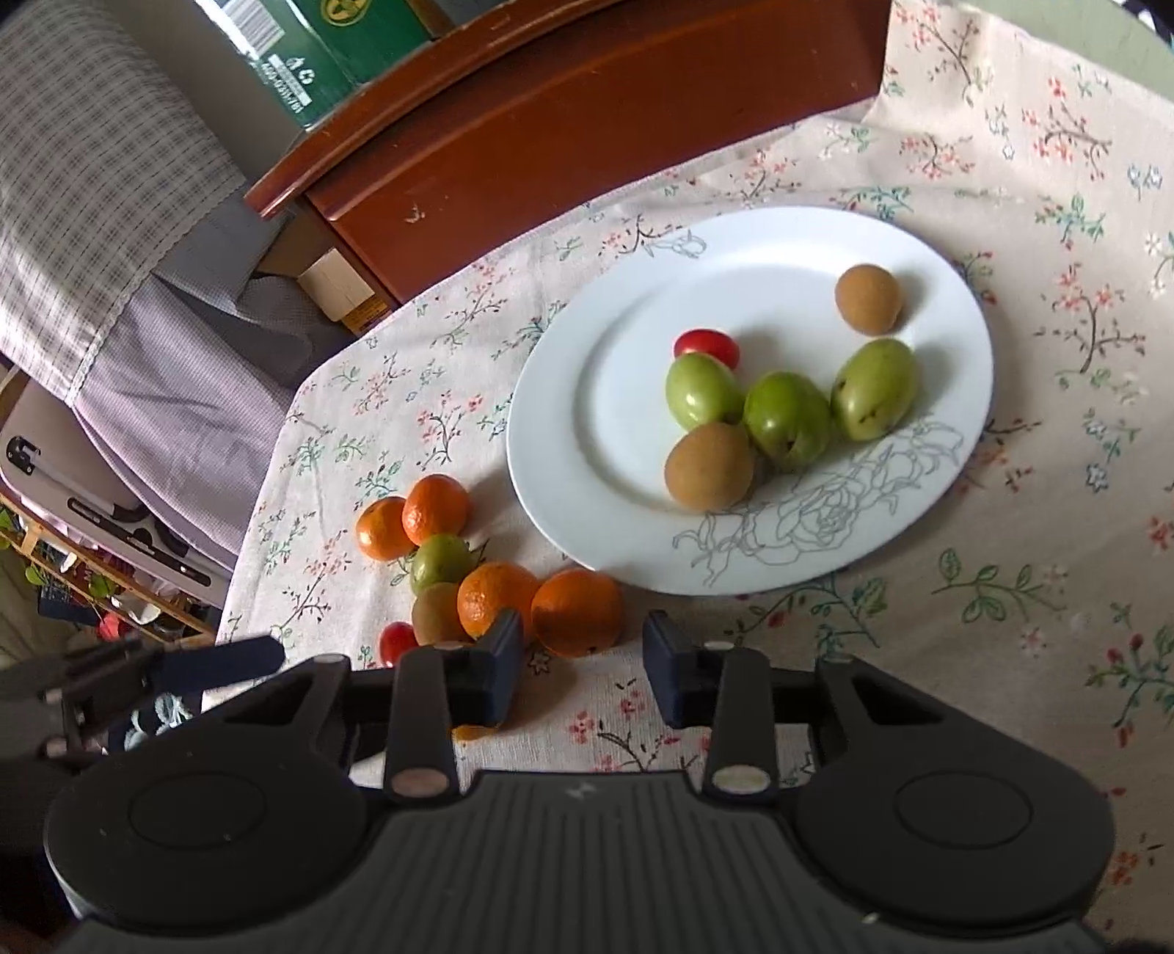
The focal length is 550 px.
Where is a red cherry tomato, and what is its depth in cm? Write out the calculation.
Location: (711, 343)
Opposite edges: (676, 339), (739, 353)
Span in the image = sqrt((739 - 676)^2 + (353 - 339)^2) = 65 px
True span ≈ 2.6 cm
Distance from the camera = focal length * true span / span in the image = 550 * 2.6 / 65 = 22.0 cm
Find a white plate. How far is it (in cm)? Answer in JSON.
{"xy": [593, 432], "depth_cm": 22.9}
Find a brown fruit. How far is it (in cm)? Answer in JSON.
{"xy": [870, 299], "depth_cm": 17.1}
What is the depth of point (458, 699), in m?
0.094
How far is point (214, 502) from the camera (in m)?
0.568
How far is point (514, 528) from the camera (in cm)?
22.8
